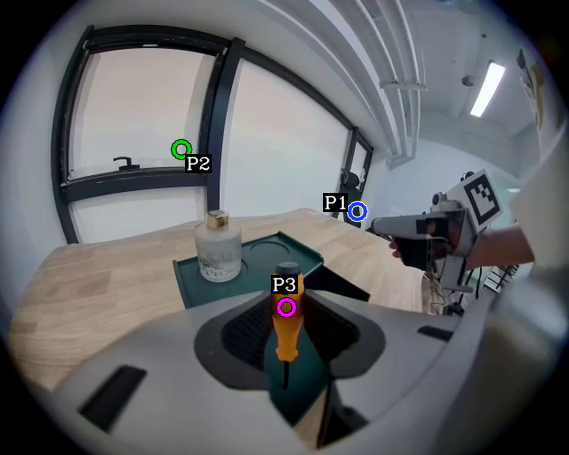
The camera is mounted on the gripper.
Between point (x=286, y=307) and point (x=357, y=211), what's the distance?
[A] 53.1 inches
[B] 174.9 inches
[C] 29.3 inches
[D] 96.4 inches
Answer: A
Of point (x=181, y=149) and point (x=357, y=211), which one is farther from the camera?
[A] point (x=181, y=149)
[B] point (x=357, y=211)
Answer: B
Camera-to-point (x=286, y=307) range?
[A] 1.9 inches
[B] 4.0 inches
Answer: B
